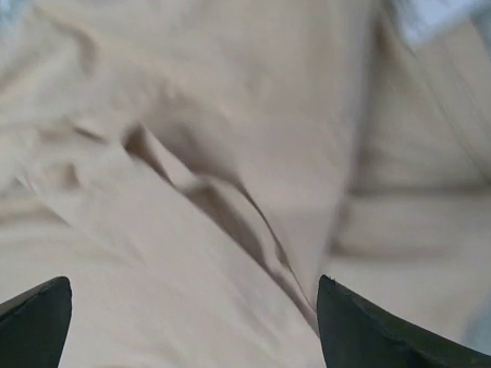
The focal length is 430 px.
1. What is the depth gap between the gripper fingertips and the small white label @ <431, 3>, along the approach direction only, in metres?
0.106 metres
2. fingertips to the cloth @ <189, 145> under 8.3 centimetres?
no
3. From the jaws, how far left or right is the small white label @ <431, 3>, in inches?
right by 3.9 inches
